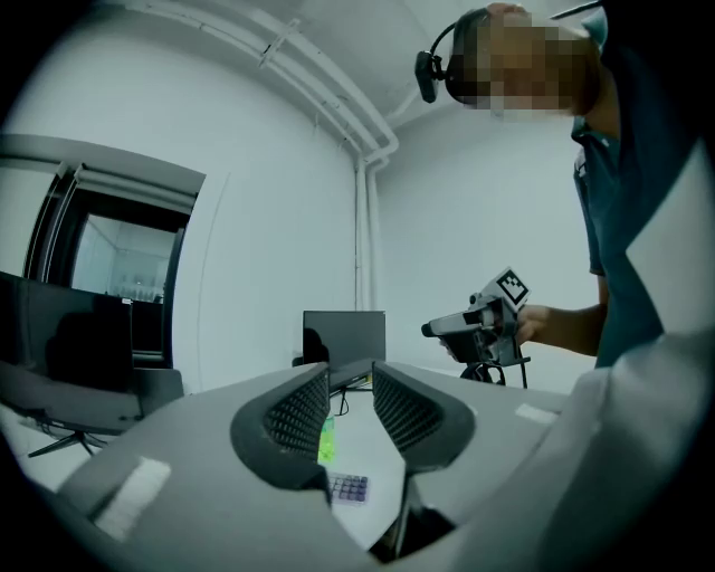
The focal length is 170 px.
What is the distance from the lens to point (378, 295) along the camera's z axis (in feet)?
4.515

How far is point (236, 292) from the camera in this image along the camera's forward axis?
629 millimetres

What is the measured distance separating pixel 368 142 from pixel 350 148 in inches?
8.81

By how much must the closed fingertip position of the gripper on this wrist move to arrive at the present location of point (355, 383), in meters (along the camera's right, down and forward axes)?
(-0.004, 0.568, 0.853)

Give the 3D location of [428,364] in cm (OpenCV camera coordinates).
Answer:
(57.1, 62.7, 118.1)

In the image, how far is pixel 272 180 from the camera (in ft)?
2.629

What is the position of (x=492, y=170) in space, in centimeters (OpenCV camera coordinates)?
(117.8, -98.6, 104.3)

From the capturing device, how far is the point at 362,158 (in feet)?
4.794

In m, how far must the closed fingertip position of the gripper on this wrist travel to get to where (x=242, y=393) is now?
0.077

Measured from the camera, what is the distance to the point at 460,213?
118.4 centimetres

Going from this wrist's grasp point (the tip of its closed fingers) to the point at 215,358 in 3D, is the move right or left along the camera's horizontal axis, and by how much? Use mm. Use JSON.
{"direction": "left", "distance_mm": 558}

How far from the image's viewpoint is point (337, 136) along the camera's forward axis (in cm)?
131.6

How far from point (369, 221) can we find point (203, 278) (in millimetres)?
1354

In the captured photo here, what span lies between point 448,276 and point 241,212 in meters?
1.382

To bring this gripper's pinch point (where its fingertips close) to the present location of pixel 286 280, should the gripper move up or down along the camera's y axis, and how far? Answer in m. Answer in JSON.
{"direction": "up", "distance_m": 0.072}

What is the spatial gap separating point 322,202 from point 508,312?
118.8 cm

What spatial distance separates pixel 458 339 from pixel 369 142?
175.7cm

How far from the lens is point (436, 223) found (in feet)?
4.226

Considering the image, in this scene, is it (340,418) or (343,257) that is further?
(343,257)

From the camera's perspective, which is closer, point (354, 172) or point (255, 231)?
point (255, 231)

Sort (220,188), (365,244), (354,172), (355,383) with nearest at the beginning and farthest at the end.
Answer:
(220,188), (355,383), (365,244), (354,172)

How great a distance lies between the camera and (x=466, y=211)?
3.806 feet

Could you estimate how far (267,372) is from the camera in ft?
2.236

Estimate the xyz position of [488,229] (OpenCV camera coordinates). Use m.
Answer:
(1.021, -0.422, 1.057)

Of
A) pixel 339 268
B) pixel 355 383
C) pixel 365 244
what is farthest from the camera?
pixel 365 244

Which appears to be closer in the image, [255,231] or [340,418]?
[340,418]

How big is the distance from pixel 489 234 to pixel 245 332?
1659 mm
